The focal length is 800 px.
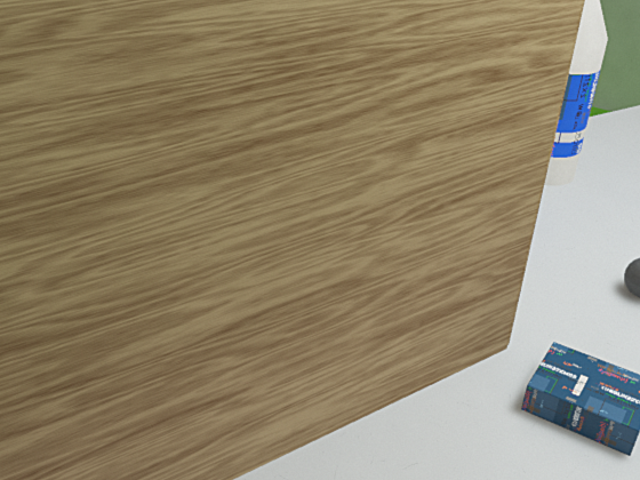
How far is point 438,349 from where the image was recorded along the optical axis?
0.69 m

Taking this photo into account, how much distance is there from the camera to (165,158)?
43.4 cm

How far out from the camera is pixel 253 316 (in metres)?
0.53

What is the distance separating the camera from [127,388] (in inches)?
19.53

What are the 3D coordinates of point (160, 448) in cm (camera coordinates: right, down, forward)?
(-10.8, 14.2, 54.0)

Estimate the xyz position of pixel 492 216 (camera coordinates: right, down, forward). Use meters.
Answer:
(0.136, -0.019, 0.641)

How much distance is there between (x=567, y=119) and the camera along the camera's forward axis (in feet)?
3.25

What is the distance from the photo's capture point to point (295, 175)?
0.50 metres

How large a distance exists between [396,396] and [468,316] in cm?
9.2

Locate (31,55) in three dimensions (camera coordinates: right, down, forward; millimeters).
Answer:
(-134, -86, 364)

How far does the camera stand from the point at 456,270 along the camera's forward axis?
25.45 inches

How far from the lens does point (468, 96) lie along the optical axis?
0.56 meters

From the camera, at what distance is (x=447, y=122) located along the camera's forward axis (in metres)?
0.56

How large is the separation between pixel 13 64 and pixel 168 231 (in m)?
0.14

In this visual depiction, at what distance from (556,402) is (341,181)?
0.28 meters

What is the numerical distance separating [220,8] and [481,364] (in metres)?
0.44
